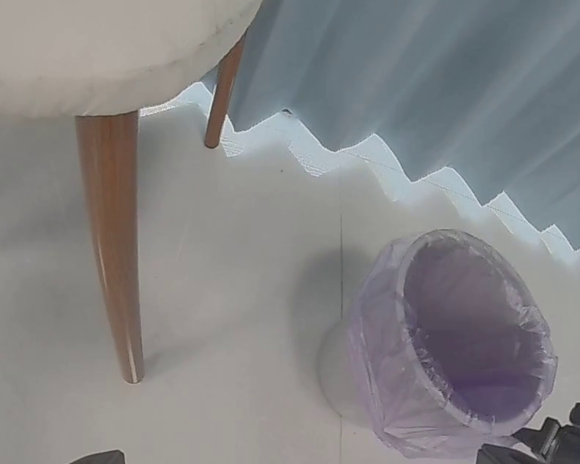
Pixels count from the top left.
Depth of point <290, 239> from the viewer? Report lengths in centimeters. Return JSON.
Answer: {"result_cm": 68.3}
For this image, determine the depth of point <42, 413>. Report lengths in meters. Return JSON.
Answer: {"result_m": 0.405}
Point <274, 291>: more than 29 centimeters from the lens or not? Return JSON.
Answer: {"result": true}
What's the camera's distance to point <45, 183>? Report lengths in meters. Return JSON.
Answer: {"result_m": 0.592}
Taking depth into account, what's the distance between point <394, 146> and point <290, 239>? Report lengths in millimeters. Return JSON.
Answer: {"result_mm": 339}
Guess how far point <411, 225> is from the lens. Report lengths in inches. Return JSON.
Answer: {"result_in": 31.9}
